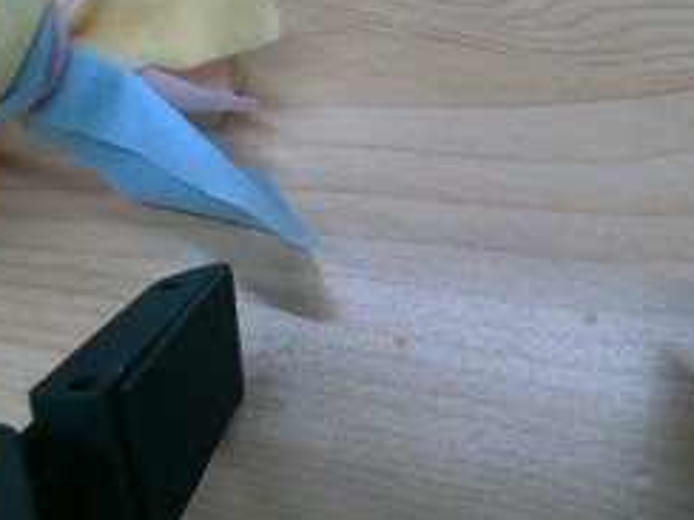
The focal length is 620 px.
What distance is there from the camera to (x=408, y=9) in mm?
144

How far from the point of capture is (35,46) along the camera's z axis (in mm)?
99

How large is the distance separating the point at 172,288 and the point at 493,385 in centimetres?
5.2

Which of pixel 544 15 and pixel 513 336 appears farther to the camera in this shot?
pixel 544 15

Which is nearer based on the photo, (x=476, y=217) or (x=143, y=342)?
(x=143, y=342)

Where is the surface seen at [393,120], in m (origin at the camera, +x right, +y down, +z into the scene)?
(0.010, -0.029, 0.128)

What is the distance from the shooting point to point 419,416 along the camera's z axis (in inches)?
3.85

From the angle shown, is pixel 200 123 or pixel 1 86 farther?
pixel 200 123

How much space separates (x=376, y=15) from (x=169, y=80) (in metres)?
0.055

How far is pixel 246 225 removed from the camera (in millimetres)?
119

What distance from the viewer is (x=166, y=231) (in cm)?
12.0

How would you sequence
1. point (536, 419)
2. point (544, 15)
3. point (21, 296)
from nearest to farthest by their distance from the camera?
1. point (536, 419)
2. point (21, 296)
3. point (544, 15)

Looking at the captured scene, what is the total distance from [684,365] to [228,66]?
0.100 m

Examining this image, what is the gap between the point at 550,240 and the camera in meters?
0.110

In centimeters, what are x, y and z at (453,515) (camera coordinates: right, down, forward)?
(1.6, 3.8, 9.0)

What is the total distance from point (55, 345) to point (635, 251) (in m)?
0.103

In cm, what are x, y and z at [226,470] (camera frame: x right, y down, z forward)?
(-1.8, 3.3, 9.7)

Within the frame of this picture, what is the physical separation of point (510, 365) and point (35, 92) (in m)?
0.086

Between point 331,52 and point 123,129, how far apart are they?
0.170 feet

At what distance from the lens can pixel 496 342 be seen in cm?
10.2

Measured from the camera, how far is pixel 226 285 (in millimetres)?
83

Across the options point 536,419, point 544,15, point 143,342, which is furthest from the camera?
point 544,15

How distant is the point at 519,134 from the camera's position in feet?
0.404
